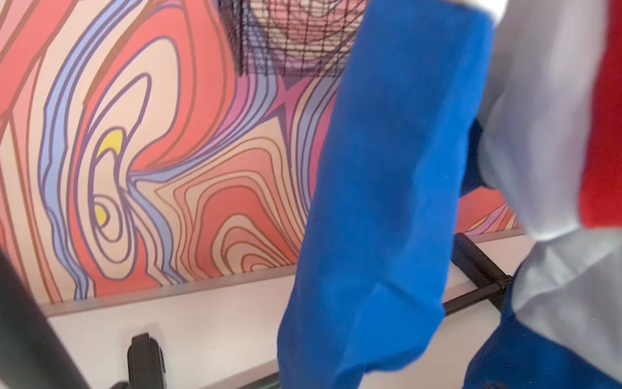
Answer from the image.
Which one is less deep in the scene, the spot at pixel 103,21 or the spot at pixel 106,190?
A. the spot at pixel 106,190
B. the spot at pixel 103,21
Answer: B. the spot at pixel 103,21
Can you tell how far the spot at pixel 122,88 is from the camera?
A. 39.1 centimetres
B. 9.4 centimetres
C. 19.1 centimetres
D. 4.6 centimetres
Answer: A. 39.1 centimetres
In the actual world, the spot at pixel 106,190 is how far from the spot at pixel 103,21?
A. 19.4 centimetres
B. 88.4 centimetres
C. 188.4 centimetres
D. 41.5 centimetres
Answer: A. 19.4 centimetres
